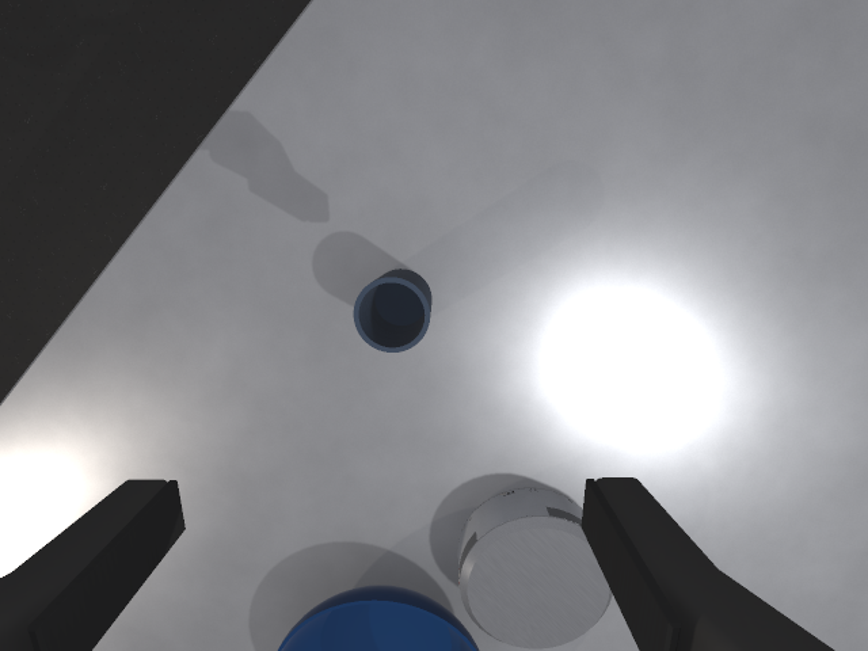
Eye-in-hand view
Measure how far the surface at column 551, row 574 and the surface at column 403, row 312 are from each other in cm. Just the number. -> 16.2
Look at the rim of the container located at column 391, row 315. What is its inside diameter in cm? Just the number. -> 2.9
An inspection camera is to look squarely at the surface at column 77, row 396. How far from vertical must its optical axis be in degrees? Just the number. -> 0
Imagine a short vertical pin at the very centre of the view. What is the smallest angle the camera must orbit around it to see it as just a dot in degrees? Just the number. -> 12
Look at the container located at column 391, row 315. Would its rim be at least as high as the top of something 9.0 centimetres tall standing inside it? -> No.
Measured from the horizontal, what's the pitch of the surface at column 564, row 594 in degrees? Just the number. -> 0
